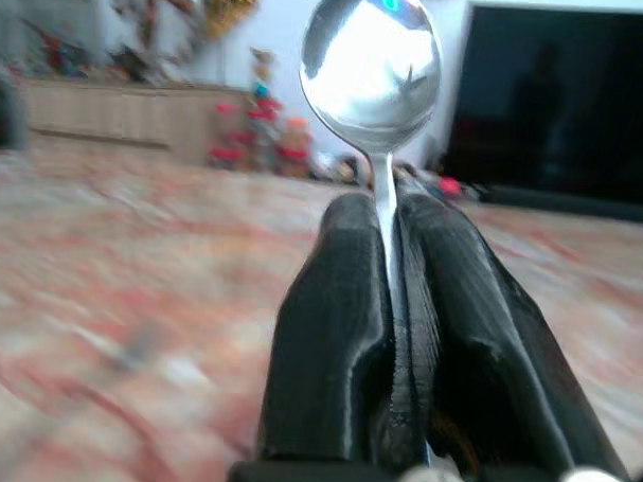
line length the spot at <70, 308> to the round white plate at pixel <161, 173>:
no round white plate in view
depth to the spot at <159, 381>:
30.3 cm
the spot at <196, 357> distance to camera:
33.2 cm
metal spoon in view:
yes
